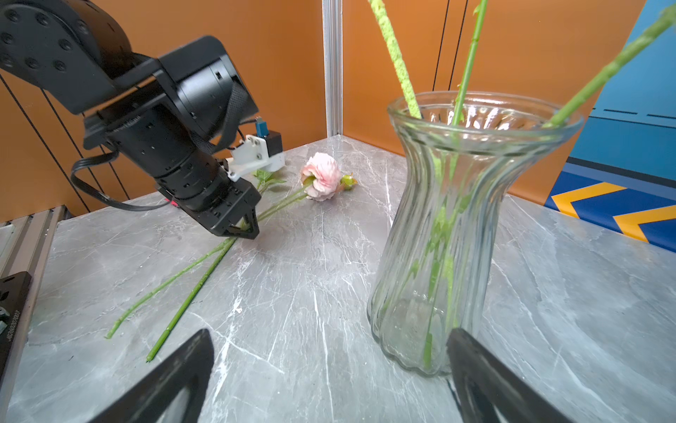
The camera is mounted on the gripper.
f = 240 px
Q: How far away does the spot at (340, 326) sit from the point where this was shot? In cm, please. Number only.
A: 26.3
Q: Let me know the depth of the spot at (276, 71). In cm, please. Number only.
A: 66.8
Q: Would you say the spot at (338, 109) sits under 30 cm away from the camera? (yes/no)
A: No.
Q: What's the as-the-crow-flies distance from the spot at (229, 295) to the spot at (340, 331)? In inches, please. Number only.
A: 5.8
